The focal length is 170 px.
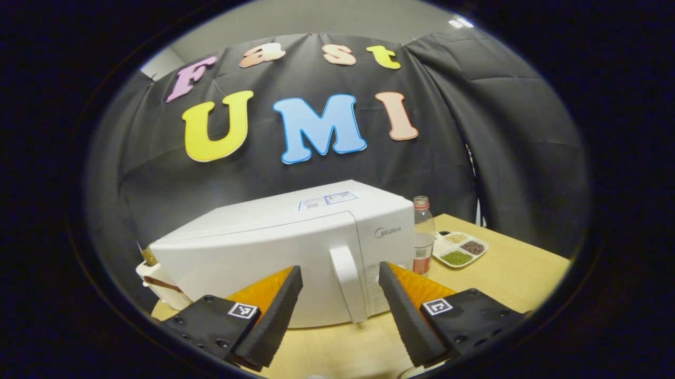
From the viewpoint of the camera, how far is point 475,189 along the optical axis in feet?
2.481

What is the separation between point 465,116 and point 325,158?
0.867m

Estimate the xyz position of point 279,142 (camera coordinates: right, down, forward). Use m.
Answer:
(-0.231, -0.226, 0.630)

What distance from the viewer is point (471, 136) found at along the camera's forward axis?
65.8 centimetres

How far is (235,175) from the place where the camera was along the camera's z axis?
581 mm

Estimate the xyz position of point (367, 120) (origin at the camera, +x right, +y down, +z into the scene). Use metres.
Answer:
(0.152, -0.396, 0.741)

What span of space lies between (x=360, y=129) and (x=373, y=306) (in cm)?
76.3

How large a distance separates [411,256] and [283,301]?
20.1cm

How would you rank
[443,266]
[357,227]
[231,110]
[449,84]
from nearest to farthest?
[357,227]
[443,266]
[231,110]
[449,84]

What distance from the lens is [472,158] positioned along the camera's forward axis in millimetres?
700

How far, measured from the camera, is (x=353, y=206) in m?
0.228

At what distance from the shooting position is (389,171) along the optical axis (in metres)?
0.761

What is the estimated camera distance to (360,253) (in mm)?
194

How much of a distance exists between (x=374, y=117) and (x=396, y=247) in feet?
2.461

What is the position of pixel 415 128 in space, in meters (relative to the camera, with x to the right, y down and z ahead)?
(0.436, -0.396, 0.786)

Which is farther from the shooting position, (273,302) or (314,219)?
(314,219)

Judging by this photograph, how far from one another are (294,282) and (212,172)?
65.1 centimetres

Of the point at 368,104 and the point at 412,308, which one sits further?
the point at 368,104

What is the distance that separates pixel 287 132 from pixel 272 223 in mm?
546

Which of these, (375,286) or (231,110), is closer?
(375,286)

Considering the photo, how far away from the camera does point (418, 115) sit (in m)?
0.792

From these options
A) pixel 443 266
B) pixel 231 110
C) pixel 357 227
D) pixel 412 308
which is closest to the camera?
pixel 412 308

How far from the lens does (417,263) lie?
0.318 meters
